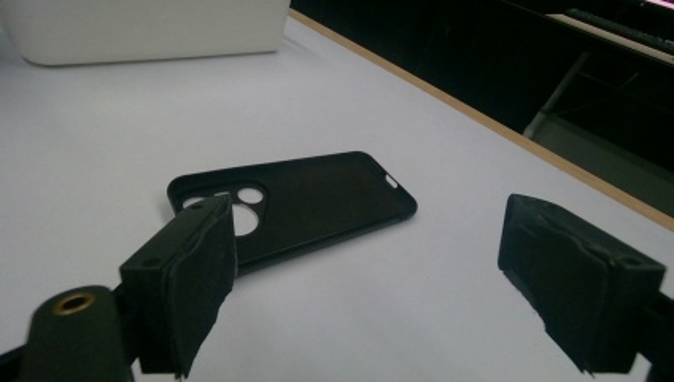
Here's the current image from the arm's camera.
The camera's distance to the spot at (445, 43) comes out to 1.51 metres.
From where the picture was taken, the spot at (396, 282) is about 0.21 metres away.
The range from the camera to the spot at (266, 81) is 0.38 metres.
Comparing how far the spot at (587, 134) and the spot at (643, 59) are from the camera, the farther is the spot at (587, 134).
